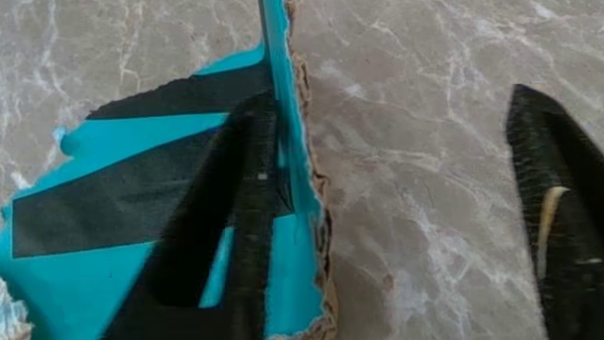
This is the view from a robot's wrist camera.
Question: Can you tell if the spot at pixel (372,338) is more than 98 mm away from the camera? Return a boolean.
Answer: True

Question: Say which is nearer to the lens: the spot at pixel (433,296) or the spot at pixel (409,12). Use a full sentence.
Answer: Of the spot at pixel (433,296) and the spot at pixel (409,12), the lower depth value goes to the spot at pixel (433,296).

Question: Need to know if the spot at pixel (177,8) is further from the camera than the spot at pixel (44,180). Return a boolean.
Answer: True

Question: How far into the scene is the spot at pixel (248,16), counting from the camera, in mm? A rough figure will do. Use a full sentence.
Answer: The spot at pixel (248,16) appears at a camera distance of 189 mm.

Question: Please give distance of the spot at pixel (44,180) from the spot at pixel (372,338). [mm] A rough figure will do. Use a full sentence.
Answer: Measured in 3D, the distance from the spot at pixel (44,180) to the spot at pixel (372,338) is 80 mm.

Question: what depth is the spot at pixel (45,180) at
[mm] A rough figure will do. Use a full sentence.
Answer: The distance between the lens and the spot at pixel (45,180) is 149 mm.

